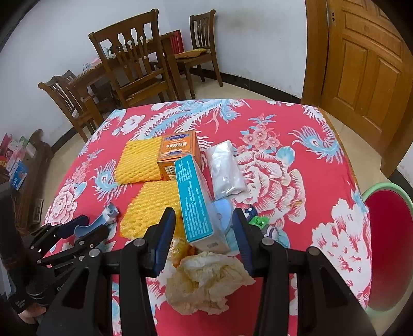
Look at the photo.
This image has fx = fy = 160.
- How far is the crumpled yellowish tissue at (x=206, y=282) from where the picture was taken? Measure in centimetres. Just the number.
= 9.1
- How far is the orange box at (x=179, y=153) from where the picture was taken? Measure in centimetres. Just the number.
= 17.3
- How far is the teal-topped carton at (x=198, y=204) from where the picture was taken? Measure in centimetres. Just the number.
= 11.7
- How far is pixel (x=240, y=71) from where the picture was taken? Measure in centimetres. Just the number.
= 138.1
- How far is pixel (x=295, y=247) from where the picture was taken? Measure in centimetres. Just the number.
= 12.9
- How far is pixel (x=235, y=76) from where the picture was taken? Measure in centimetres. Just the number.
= 148.4
